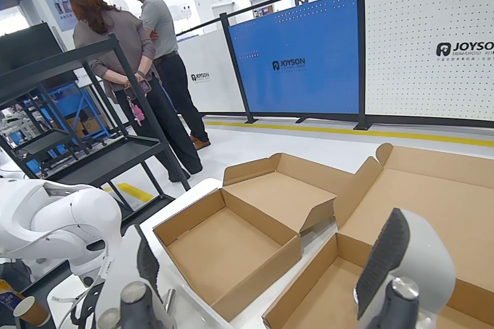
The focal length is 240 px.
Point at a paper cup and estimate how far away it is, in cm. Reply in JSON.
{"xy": [30, 311], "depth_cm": 66.1}
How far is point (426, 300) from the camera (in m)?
0.08
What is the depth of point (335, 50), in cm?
191.3
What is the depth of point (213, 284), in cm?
49.4
